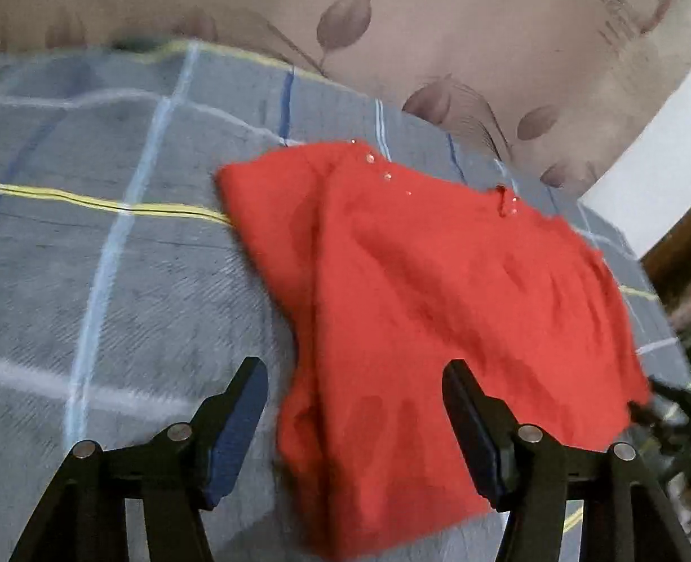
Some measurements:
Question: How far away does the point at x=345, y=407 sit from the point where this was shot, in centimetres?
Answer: About 14.2 centimetres

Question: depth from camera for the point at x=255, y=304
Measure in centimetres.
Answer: About 17.0 centimetres

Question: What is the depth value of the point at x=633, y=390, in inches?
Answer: About 10.0 inches

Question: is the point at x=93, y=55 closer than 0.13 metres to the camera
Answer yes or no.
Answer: No

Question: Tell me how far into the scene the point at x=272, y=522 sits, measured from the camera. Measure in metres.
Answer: About 0.113 metres

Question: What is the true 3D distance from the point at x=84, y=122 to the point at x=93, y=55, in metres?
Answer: About 0.132 metres

